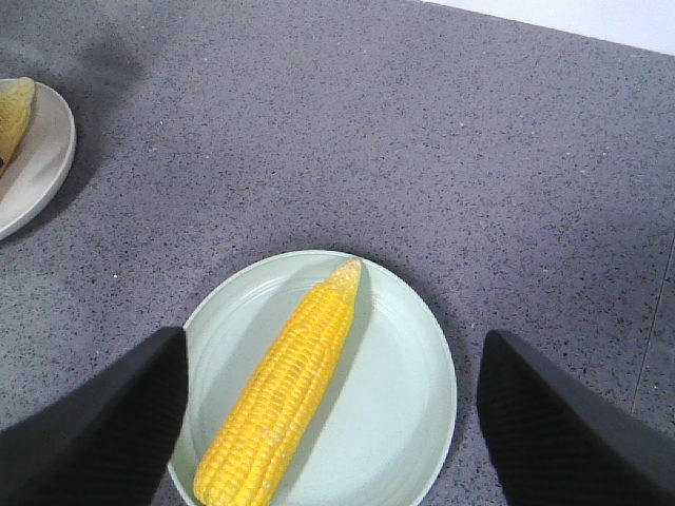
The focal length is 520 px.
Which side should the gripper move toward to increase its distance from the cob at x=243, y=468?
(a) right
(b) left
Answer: a
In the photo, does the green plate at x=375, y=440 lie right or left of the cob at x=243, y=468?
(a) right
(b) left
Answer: a
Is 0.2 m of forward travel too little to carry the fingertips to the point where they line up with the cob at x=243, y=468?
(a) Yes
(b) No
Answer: b
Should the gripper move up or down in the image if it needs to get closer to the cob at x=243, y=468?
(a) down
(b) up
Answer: a
